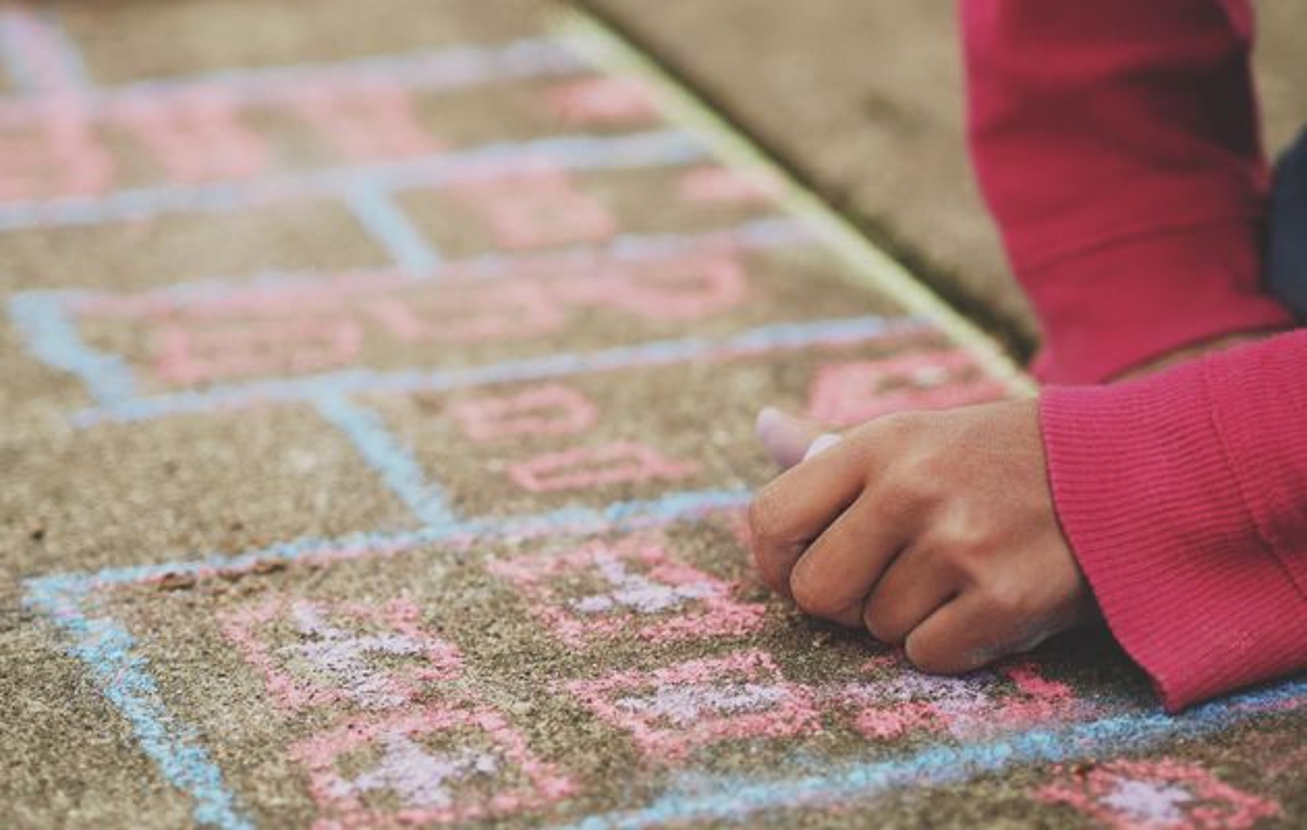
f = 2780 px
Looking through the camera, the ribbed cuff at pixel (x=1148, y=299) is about 86.7 centimeters away.
